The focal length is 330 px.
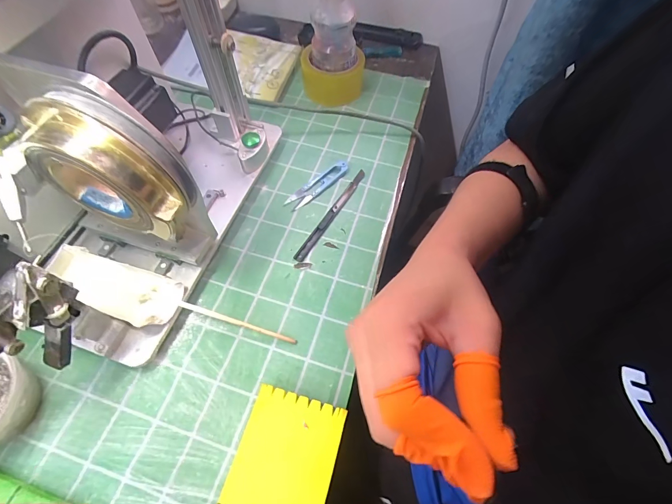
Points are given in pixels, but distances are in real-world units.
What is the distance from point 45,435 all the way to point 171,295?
16.1cm

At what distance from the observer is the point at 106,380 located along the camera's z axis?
0.32 metres

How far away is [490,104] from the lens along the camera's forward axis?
2.008ft

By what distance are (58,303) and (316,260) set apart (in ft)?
0.77

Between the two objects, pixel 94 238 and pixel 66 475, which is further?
pixel 94 238

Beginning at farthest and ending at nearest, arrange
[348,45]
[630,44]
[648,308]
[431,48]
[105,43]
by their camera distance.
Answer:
[431,48]
[348,45]
[105,43]
[630,44]
[648,308]

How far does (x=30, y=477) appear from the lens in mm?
282

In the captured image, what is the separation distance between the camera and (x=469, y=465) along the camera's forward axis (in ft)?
0.46

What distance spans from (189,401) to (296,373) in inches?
4.13

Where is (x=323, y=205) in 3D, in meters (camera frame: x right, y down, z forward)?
(-0.017, -0.060, 0.428)

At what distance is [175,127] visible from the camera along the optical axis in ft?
1.51

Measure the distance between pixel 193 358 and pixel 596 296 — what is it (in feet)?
1.15

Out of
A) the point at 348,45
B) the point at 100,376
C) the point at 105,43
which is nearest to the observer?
the point at 100,376

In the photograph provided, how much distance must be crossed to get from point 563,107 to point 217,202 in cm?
37.9

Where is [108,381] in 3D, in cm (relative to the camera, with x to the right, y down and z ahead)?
(-22.4, 12.8, 32.2)

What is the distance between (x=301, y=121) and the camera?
19.85 inches

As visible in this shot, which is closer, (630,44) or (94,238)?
(630,44)

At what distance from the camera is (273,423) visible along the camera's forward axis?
281 mm

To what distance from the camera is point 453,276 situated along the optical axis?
19.2cm

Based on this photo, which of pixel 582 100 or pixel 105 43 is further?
pixel 105 43

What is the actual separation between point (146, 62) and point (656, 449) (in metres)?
0.59

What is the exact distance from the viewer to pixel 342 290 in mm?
372

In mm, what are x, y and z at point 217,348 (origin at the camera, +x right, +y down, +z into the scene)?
(-123, 100, 338)
